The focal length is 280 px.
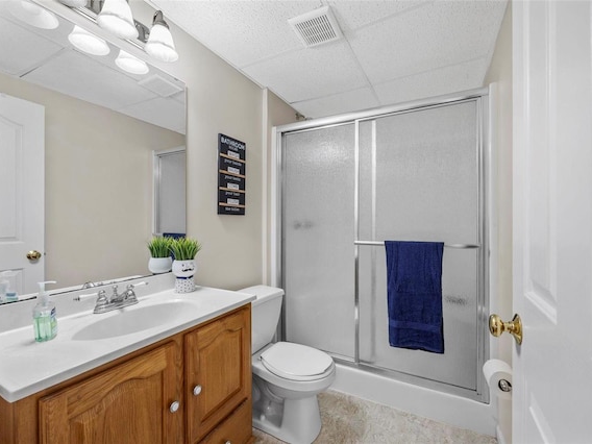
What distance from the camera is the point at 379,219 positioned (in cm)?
192

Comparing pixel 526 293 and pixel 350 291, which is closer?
pixel 526 293

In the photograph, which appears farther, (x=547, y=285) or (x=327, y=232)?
(x=327, y=232)

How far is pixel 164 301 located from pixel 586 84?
1.58 metres

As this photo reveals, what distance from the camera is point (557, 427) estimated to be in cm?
42

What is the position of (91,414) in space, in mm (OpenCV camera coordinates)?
(-598, 565, 846)

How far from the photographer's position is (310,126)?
7.26 ft

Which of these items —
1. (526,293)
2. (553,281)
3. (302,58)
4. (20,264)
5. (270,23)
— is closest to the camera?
(553,281)

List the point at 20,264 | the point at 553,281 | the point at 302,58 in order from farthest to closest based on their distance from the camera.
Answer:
1. the point at 302,58
2. the point at 20,264
3. the point at 553,281

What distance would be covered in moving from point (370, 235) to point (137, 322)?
4.81 feet

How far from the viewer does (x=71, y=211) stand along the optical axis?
4.02ft

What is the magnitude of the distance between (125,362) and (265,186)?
5.32 ft

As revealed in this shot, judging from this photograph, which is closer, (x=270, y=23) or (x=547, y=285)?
(x=547, y=285)

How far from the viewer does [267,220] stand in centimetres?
234

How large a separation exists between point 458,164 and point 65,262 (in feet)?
6.91

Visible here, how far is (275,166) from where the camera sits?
234 cm

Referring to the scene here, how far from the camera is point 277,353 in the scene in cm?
173

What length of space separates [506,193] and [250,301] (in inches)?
56.9

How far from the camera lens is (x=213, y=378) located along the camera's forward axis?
125 centimetres

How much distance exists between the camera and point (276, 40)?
1.69 metres

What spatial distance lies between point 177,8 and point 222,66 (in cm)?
45

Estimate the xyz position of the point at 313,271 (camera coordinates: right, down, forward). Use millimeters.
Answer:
(144, 396, 2206)

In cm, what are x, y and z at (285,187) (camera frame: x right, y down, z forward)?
(-9, -30, 235)
